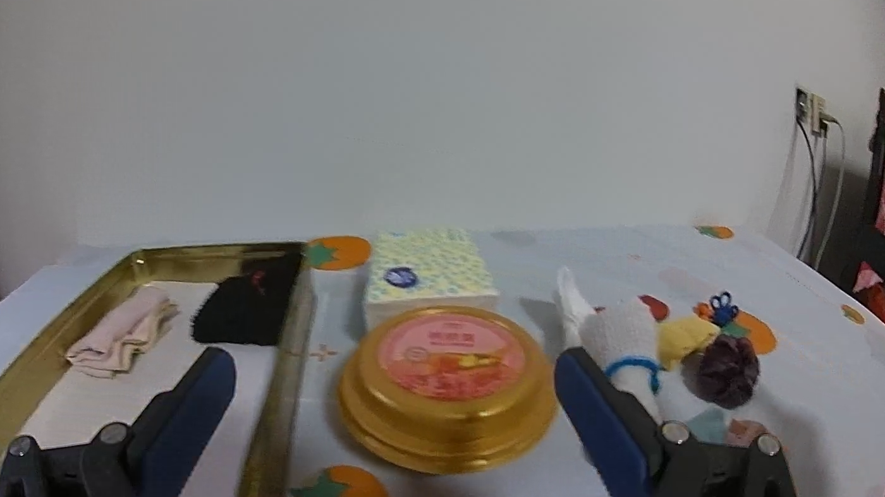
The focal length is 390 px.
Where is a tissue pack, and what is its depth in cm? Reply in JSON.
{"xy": [430, 277], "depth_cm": 27.0}
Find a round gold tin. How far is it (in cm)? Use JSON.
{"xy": [446, 397], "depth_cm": 16.2}
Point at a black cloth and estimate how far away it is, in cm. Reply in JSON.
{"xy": [244, 309], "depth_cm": 28.1}
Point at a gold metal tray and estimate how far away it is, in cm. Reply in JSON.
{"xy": [279, 441], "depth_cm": 16.8}
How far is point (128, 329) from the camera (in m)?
0.249
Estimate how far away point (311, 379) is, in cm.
24.7
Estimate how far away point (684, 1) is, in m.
0.359
